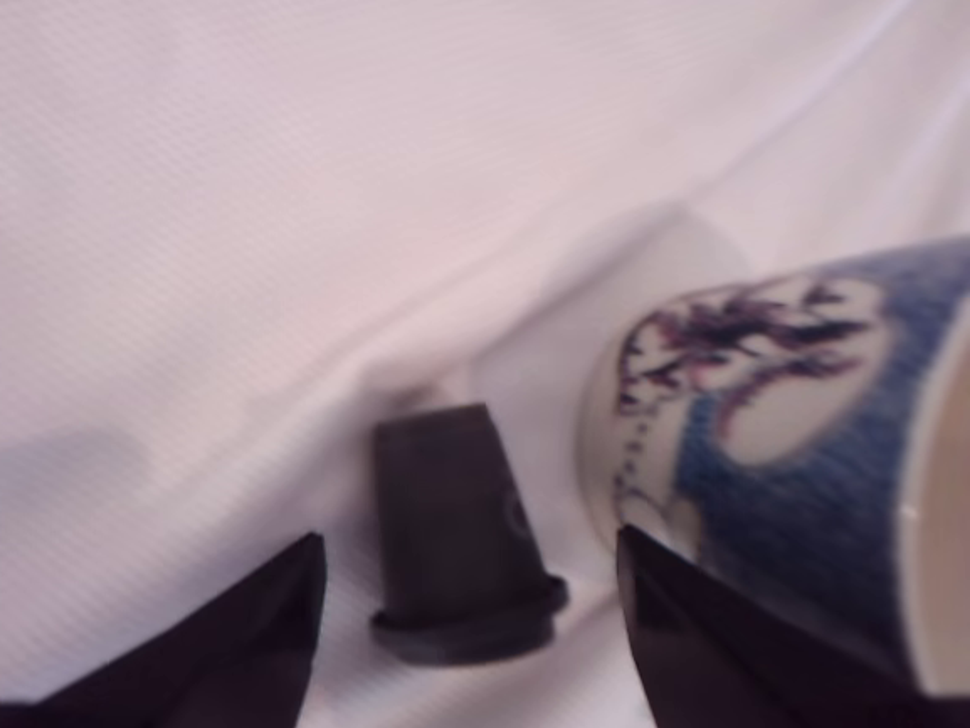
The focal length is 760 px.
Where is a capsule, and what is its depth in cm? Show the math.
Pixel: (458, 538)
Edges: (468, 406), (468, 664)
Apparent size = 664 − 406 = 258 px
Real size ≈ 4.7 cm
Depth = focal length × real size ÷ apparent size = 760 × 4.7 ÷ 258 = 13.8 cm
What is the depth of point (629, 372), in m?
0.161
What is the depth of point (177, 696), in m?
0.081
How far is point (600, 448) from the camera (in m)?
0.164
